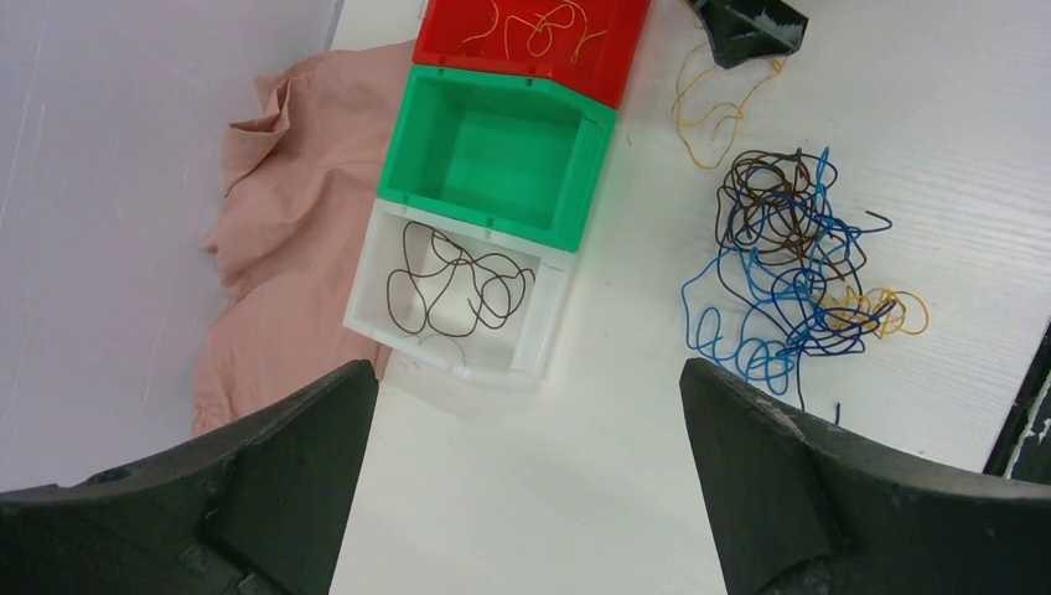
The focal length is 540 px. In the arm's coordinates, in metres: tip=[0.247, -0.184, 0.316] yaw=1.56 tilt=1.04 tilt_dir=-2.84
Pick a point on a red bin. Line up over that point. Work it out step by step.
Red bin: pixel (563, 42)
Spot straight below the gripper: (713, 350)
Offset right in the image: about -0.119 m
Offset up in the image: about 0.278 m
Image right, in the arm's axes = (cos(yaw), sin(yaw)) = (cos(1.56), sin(1.56)) = (0.011, 1.000)
Image up, in the arm's axes = (-sin(yaw), cos(yaw)) = (-1.000, 0.011)
Move = offset right * image right + offset up * image up = -0.119 * (0.011, 1.000) + 0.278 * (-1.000, 0.011) = (-0.279, -0.116) m
Goal = tip + move = (0.247, -0.184) + (-0.279, -0.116) = (-0.032, -0.300) m
Distance to move = sqrt((-0.279)^2 + (-0.116)^2) = 0.302 m
Already lined up (within 0.02 m)? 0.302 >= 0.02, so no
